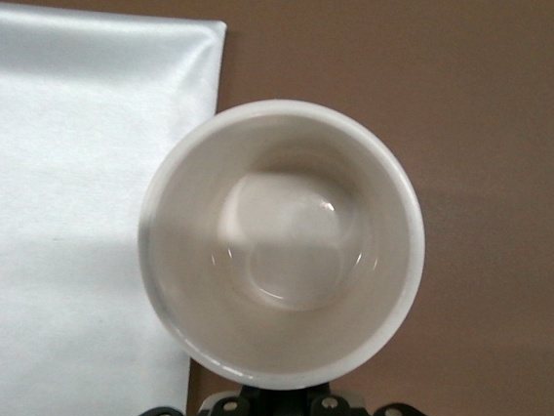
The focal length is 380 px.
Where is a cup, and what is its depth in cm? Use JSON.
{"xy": [283, 234], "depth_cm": 20.7}
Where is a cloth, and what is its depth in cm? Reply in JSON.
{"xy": [102, 90], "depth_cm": 24.4}
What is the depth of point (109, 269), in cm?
24.3
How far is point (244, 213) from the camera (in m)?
0.203
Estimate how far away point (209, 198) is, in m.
0.173
